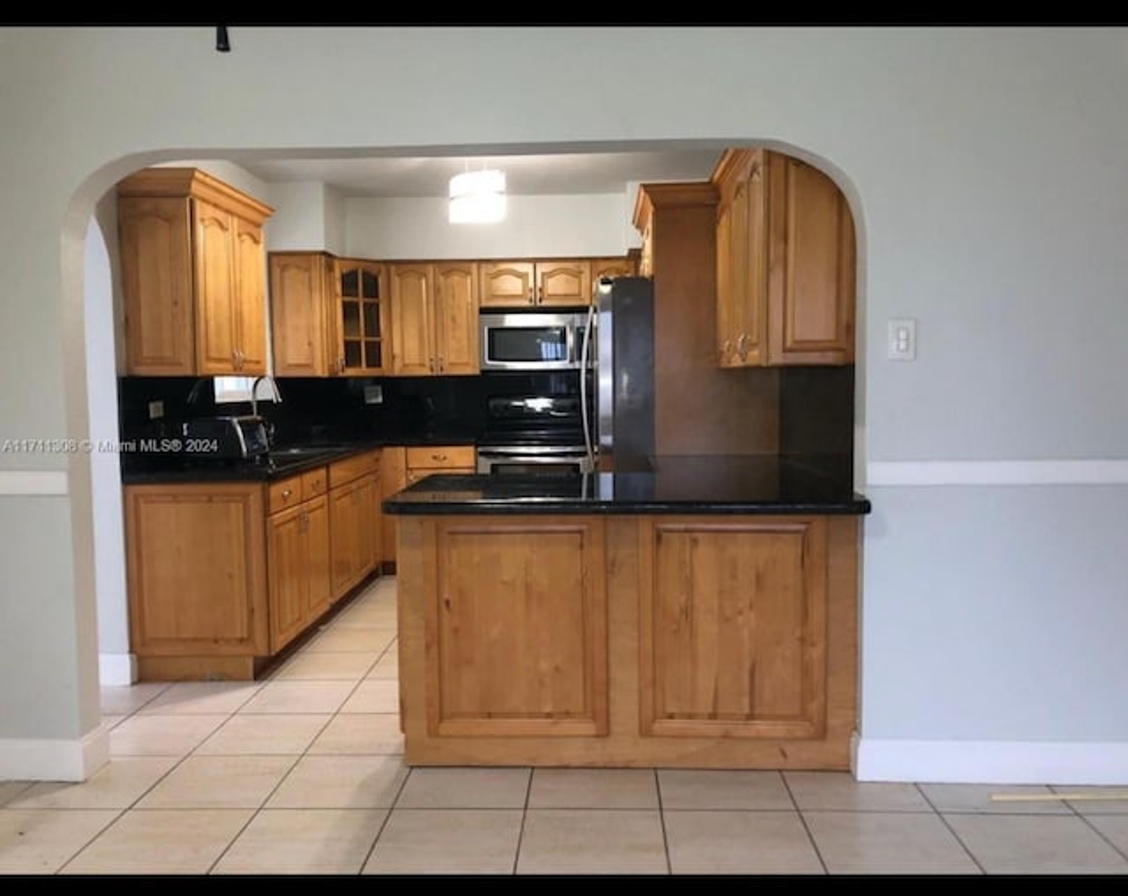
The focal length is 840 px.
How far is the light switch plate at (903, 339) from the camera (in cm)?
242.2
